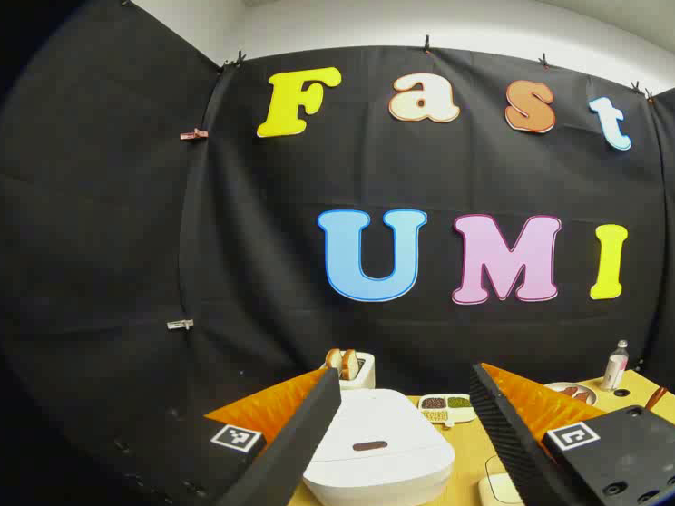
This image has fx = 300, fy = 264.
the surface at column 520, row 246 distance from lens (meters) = 0.752
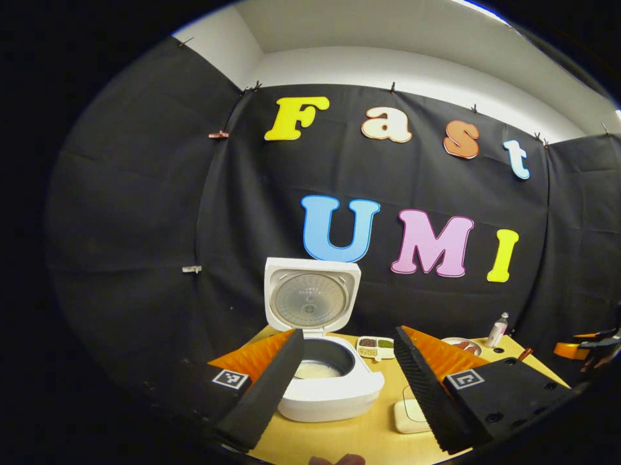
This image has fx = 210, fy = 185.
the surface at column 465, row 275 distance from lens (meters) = 0.717
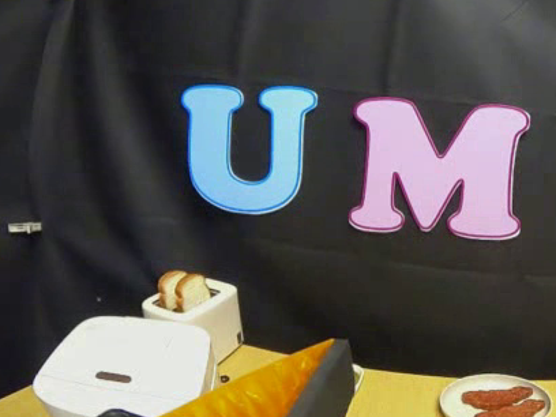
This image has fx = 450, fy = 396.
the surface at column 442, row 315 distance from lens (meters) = 0.880
